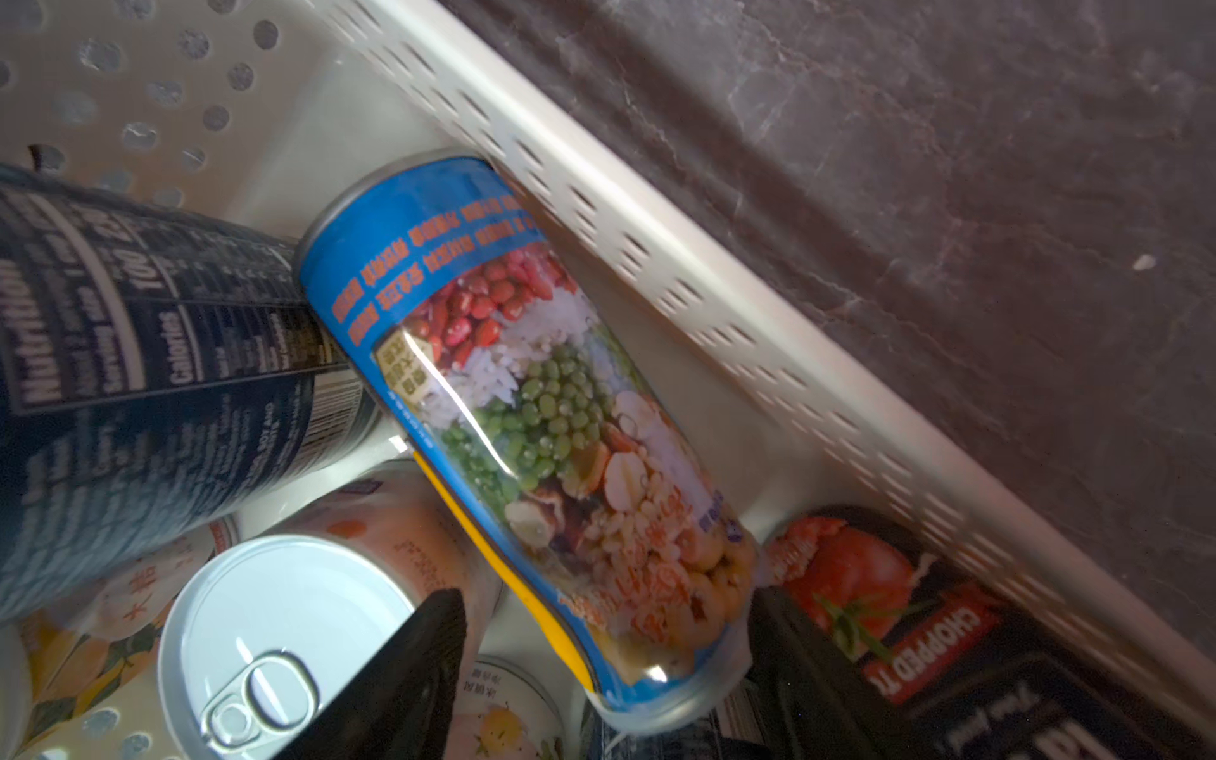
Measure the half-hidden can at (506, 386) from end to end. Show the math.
Real span: about 14.3 cm
Edge pixels: (363, 179), (723, 697)
Apparent span = sqrt((723 - 363)^2 + (697 - 179)^2) = 631 px
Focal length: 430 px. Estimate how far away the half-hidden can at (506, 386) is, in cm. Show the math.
Depth = focal length * real span / apparent span = 430 * 14.3 / 631 = 9.7 cm
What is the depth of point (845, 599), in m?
0.120
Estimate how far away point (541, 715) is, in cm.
16.2
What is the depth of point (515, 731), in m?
0.149
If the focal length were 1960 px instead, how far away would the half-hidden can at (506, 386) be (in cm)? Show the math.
Depth = focal length * real span / apparent span = 1960 * 14.3 / 631 = 44.4 cm
